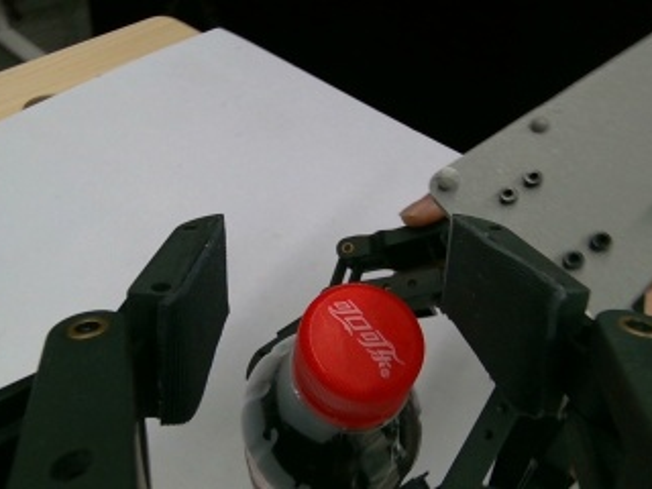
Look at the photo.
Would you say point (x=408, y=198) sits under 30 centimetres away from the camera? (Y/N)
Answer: N
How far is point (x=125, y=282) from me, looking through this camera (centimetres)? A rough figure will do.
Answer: 32 centimetres
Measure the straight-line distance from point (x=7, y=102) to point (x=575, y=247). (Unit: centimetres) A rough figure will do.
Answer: 51 centimetres
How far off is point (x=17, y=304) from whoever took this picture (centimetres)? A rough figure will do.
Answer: 29 centimetres
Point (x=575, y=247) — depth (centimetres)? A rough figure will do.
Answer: 14 centimetres
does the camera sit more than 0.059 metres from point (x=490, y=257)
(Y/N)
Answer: Y
